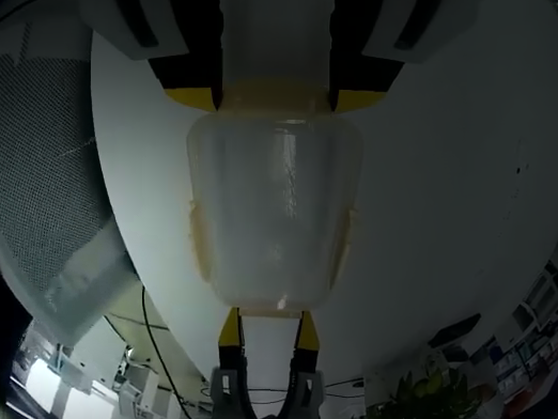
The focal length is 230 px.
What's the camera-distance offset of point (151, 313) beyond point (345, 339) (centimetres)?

139.3 cm

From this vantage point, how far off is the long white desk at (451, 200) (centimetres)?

22.6 cm

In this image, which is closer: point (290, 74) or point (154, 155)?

Point (290, 74)

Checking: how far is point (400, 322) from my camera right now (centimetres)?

35.1 cm

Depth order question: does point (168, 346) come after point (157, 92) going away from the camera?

Yes

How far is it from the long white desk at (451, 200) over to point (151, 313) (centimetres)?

234.2 cm

